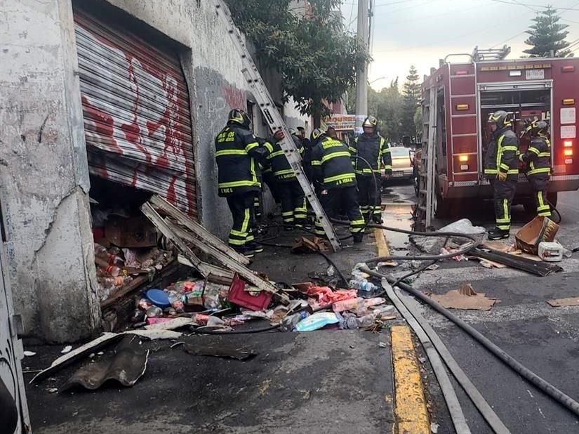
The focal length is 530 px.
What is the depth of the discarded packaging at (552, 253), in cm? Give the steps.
Edge pixels: (537, 252), (563, 252)
Physical size ≈ 33.1 cm
Apparent size = 563 - 537 = 26 px
Distance = focal length × physical size / apparent size = 530 × 33.1 / 26 = 674.7 cm
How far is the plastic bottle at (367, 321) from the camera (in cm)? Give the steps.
Edge pixels: (358, 322), (375, 319)
Physical size ≈ 15.2 cm
Apparent size = √((375 - 358)² + (322 - 319)²) = 17 px
Distance = focal length × physical size / apparent size = 530 × 15.2 / 17 = 473.9 cm
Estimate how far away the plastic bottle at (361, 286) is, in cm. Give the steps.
Edge pixels: (349, 282), (378, 288)
Physical size ≈ 31.6 cm
Apparent size = √((378 - 349)² + (288 - 282)²) = 30 px
Distance = focal length × physical size / apparent size = 530 × 31.6 / 30 = 558.3 cm
